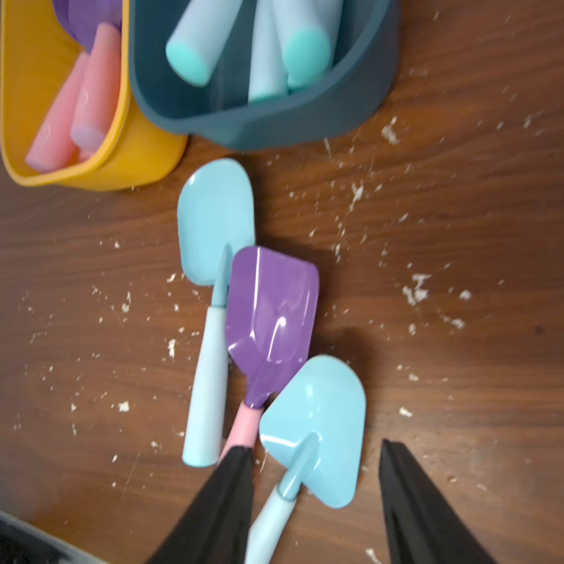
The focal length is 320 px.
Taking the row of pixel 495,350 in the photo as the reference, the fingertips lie below it.
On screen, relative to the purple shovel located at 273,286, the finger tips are lower.
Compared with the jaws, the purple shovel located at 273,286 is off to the left.
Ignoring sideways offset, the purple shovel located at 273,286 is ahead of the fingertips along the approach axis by 12.7 centimetres.
